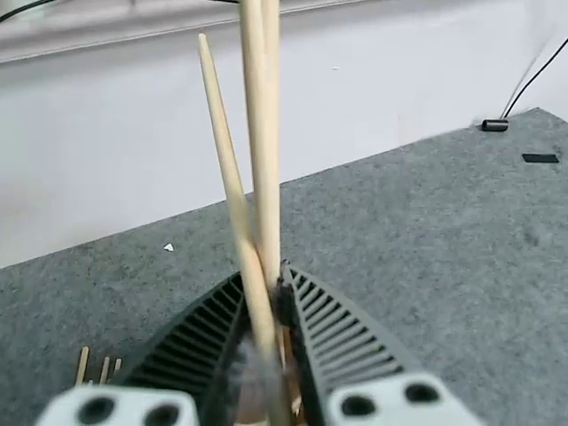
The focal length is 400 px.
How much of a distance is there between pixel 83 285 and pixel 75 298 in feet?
0.055

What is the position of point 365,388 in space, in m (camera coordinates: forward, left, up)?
(0.076, -0.015, -0.033)

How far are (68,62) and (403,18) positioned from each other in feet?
1.094

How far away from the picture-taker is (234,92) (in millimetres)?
413

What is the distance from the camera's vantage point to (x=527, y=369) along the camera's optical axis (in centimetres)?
38.5

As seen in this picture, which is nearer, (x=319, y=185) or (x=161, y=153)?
(x=161, y=153)

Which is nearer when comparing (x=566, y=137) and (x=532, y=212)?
(x=532, y=212)

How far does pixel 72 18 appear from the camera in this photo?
0.940ft

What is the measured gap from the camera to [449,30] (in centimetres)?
47.1

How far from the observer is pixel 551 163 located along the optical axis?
57.9 cm

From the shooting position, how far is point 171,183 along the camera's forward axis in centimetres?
46.6

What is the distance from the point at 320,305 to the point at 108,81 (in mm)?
332

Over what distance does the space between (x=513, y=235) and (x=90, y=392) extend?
1.719 ft

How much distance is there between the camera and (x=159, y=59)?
0.360 meters

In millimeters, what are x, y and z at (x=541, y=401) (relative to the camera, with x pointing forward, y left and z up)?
(365, -236, -174)

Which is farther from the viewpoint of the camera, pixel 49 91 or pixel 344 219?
pixel 344 219

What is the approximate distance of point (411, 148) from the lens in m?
0.596

